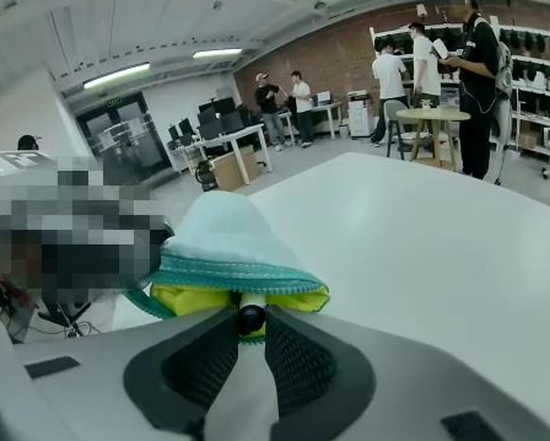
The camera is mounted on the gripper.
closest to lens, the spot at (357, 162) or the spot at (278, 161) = The spot at (357, 162)
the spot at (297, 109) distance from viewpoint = 3.58 m
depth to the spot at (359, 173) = 0.38 m
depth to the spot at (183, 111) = 4.50 m
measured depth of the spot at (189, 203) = 2.71 m
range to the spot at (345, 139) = 3.72 m
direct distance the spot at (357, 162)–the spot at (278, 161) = 3.11 m
